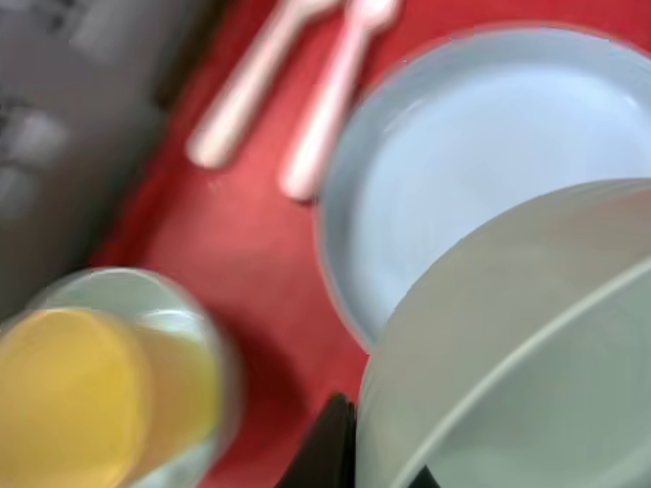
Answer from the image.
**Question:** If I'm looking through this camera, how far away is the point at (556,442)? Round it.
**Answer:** 11 cm

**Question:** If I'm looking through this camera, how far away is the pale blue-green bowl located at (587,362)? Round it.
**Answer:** 11 cm

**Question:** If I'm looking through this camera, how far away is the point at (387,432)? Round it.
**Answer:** 7 cm

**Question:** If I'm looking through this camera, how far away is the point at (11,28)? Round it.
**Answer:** 21 cm

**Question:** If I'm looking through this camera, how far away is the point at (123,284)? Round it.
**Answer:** 22 cm

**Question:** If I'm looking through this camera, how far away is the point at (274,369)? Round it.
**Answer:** 24 cm

